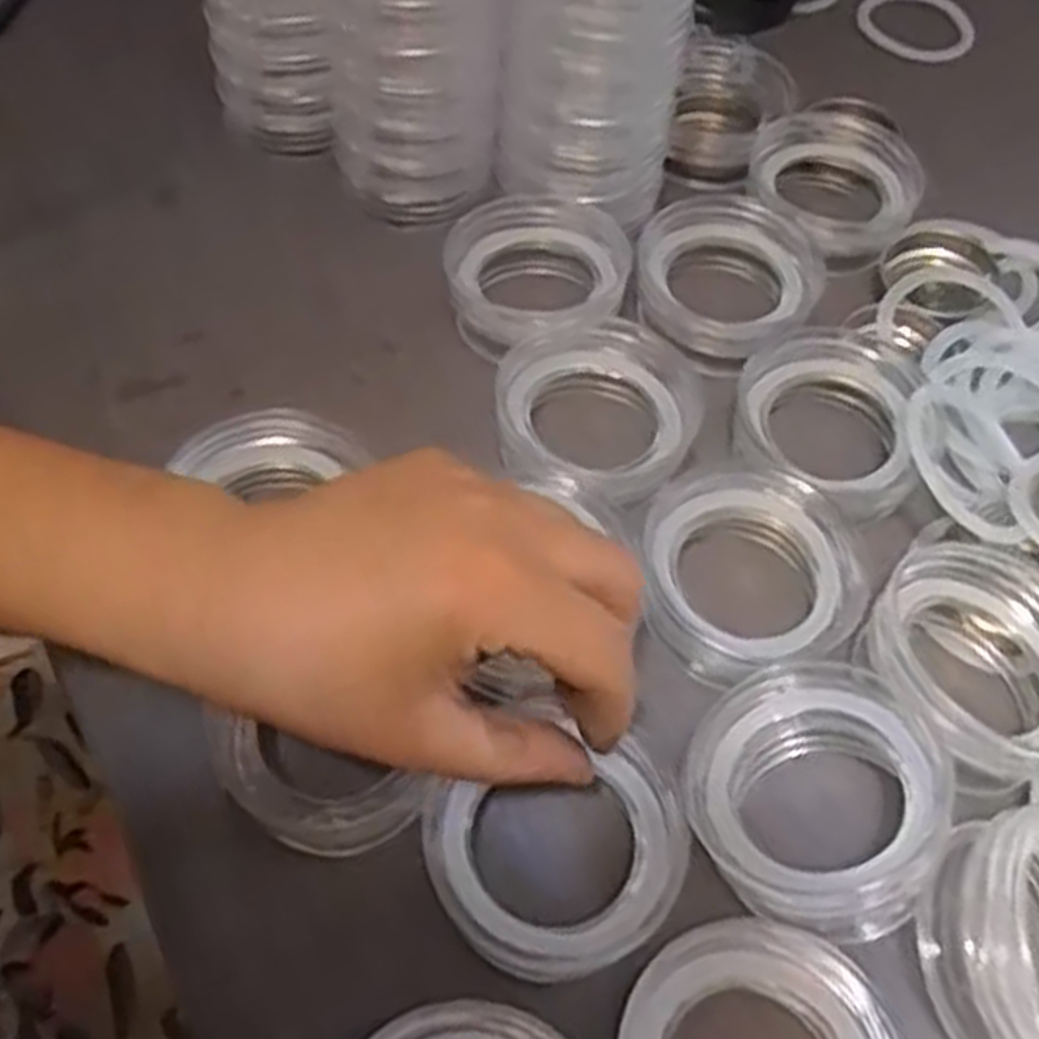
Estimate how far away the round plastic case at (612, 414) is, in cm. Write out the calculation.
Endpoints: (495, 414), (704, 414)
Physical span ≈ 7.2 cm
Apparent span = 704 - 495 = 209 px
Focal length ≈ 1200 px
Distance from the camera = focal length · physical span / apparent span = 1200 · 7.2 / 209 = 41.3 cm
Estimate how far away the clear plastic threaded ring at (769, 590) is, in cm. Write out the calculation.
Endpoints: (645, 579), (867, 579)
Physical span ≈ 7.0 cm
Apparent span = 867 - 645 = 222 px
Distance from the camera = focal length · physical span / apparent span = 1200 · 7.0 / 222 = 37.8 cm
